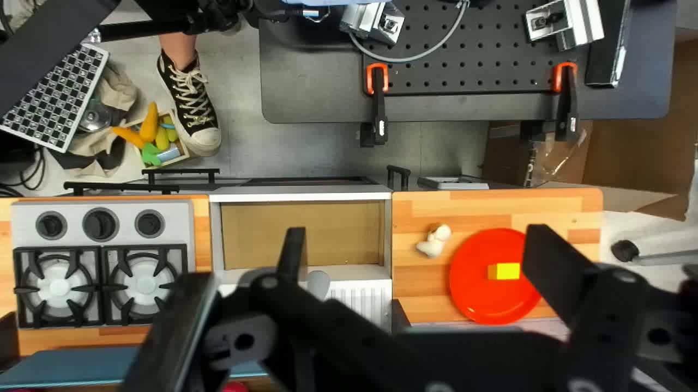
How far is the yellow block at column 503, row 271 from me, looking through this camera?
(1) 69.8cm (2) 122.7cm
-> (1)
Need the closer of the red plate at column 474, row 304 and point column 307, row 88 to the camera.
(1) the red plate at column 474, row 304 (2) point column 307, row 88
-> (2)
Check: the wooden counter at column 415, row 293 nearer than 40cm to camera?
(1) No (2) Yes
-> (1)
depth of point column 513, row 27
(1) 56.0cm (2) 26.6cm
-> (1)
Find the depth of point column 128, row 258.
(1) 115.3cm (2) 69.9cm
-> (2)
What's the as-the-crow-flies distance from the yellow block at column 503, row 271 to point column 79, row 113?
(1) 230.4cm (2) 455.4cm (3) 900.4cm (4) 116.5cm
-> (4)
